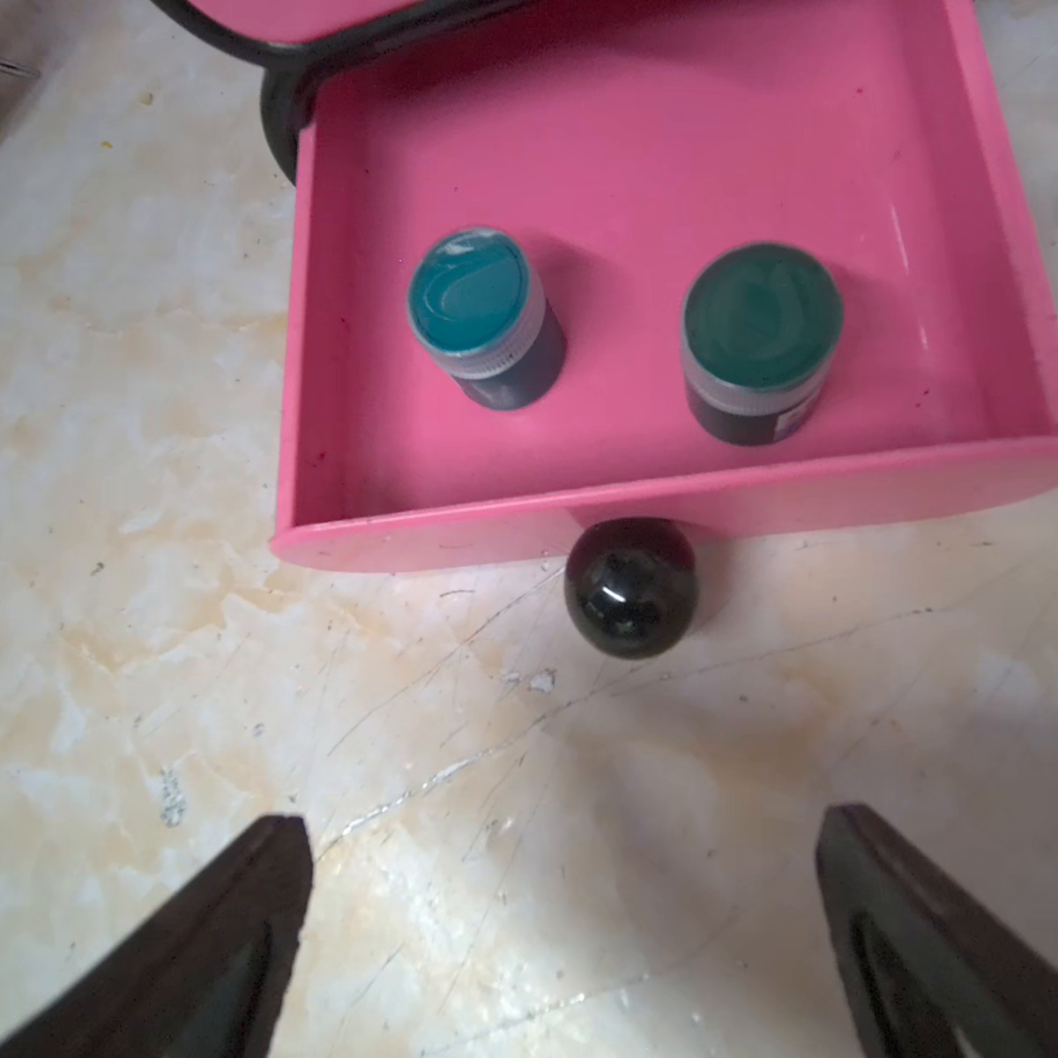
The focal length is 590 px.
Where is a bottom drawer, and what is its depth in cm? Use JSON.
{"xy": [802, 499], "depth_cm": 12.6}
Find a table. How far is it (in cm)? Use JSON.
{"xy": [70, 642], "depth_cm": 20.4}
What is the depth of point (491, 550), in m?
0.158
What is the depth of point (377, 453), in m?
0.178
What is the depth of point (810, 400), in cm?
13.8
